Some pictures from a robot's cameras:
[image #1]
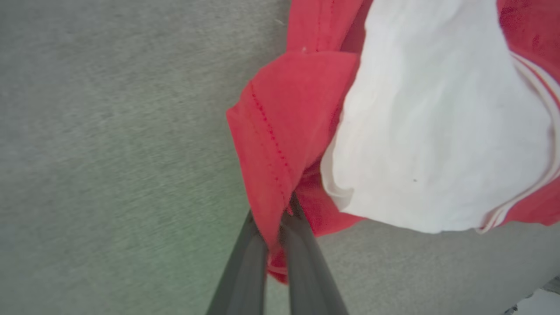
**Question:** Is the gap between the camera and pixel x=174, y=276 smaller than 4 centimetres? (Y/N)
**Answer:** N

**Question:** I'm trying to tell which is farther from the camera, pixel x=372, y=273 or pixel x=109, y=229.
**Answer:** pixel x=372, y=273

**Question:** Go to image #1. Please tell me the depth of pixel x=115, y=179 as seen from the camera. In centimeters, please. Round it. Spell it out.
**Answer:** ten centimetres

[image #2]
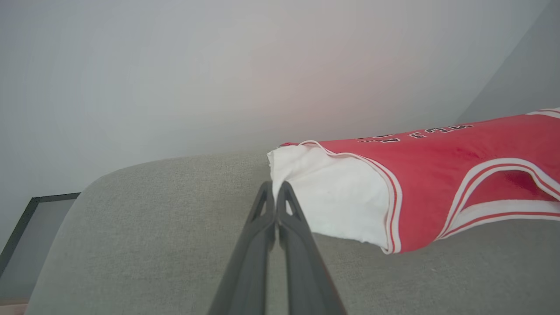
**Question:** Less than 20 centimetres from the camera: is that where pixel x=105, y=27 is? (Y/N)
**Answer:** N

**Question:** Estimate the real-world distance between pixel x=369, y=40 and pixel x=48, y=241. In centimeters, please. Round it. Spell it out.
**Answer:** ninety-seven centimetres

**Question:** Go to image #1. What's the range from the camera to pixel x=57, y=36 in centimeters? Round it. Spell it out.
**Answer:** nine centimetres

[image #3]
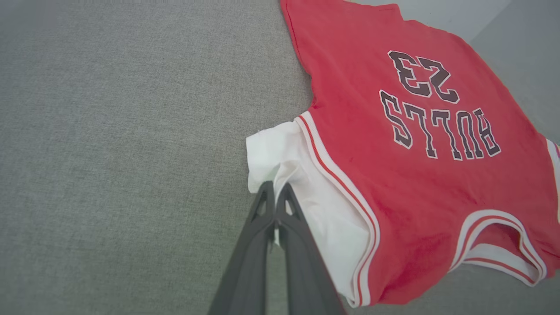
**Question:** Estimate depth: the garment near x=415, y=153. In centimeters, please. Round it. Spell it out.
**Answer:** twenty-one centimetres

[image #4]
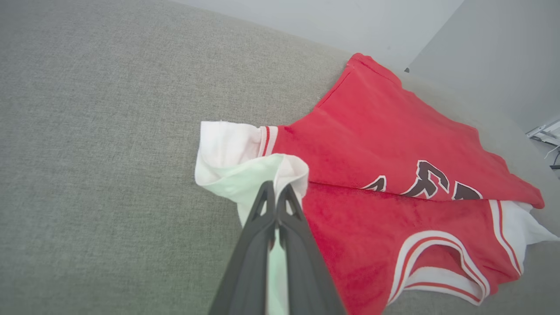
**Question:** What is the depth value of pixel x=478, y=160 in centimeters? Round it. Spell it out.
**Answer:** twenty-eight centimetres

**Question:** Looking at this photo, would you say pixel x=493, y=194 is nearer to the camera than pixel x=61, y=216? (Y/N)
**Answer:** N

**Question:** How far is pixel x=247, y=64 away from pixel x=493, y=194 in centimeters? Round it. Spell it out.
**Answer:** thirty-three centimetres

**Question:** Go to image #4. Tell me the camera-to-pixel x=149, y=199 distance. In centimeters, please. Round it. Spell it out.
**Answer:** fifteen centimetres

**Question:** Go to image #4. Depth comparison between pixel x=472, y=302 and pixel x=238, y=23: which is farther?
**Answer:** pixel x=238, y=23

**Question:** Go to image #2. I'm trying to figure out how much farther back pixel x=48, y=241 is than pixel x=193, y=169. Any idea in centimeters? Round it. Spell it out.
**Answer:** twenty-six centimetres

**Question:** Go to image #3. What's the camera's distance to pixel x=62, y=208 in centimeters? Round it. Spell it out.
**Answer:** fifteen centimetres

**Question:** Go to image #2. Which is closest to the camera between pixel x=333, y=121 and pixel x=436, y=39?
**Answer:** pixel x=436, y=39

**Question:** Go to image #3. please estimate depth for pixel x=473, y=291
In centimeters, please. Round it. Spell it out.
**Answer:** eighteen centimetres

